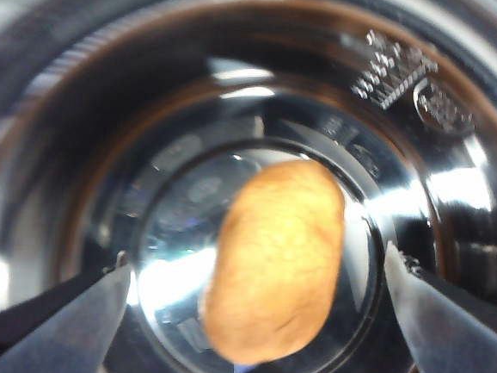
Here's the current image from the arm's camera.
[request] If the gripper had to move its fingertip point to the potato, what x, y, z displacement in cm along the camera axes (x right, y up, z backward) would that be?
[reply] (0.6, 0.0, -0.7)
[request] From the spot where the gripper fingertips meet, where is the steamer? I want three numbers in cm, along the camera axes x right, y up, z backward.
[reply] (7.6, 2.9, -4.4)
